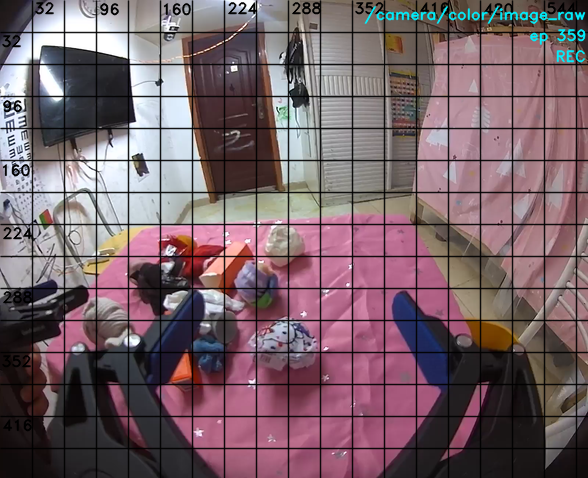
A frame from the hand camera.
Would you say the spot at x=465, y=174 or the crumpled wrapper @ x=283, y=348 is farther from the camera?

the spot at x=465, y=174

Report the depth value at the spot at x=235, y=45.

1.77 metres

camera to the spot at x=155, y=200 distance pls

1.70 metres

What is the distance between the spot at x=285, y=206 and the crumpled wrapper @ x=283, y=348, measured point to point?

2.15 metres

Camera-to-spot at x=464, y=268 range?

1.20 metres

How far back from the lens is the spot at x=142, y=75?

1.29 metres

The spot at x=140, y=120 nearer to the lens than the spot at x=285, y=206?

yes

